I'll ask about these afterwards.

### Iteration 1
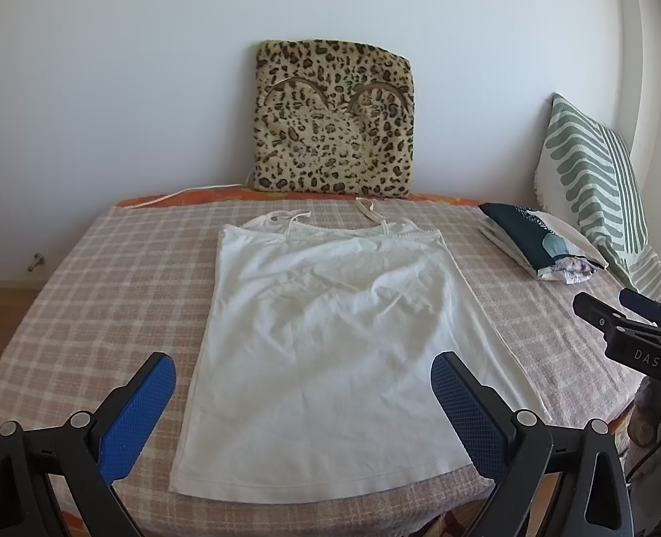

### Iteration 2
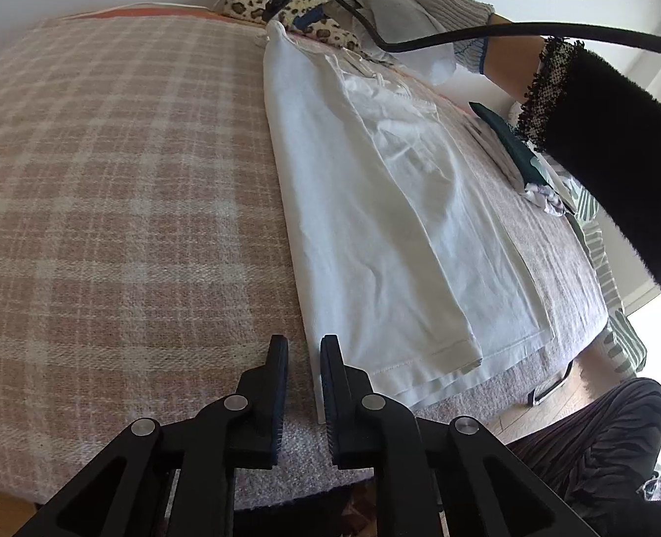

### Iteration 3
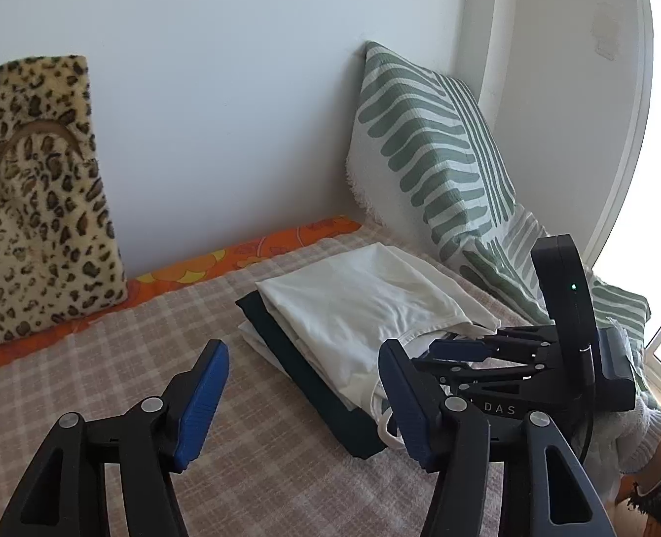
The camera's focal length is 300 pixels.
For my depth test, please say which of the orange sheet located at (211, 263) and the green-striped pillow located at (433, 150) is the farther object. Comparing the green-striped pillow located at (433, 150) and the orange sheet located at (211, 263), the more distant object is the green-striped pillow.
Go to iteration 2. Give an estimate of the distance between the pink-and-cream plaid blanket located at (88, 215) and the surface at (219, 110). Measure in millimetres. Taking depth into account, the pink-and-cream plaid blanket located at (88, 215) and the surface at (219, 110) are 135 millimeters apart.
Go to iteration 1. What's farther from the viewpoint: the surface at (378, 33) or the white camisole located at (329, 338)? Checking the surface at (378, 33) against the white camisole located at (329, 338), the farther from the camera turns out to be the surface at (378, 33).
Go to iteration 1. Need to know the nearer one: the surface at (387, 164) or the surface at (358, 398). Between the surface at (387, 164) and the surface at (358, 398), the one that comes first in depth is the surface at (358, 398).
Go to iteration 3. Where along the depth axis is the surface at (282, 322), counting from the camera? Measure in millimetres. The range from the camera to the surface at (282, 322) is 303 millimeters.
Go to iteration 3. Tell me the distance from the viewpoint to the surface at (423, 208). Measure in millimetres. Along the camera's viewing axis, the surface at (423, 208) is 618 millimeters out.
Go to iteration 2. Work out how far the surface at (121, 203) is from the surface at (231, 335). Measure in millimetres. The 3D distance between the surface at (121, 203) and the surface at (231, 335) comes to 91 millimeters.
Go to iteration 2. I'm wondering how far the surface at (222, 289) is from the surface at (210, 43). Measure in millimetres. The distance separating the surface at (210, 43) and the surface at (222, 289) is roughly 329 millimeters.
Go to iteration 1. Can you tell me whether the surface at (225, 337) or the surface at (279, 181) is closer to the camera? Between the surface at (225, 337) and the surface at (279, 181), the one closer to the camera is the surface at (225, 337).
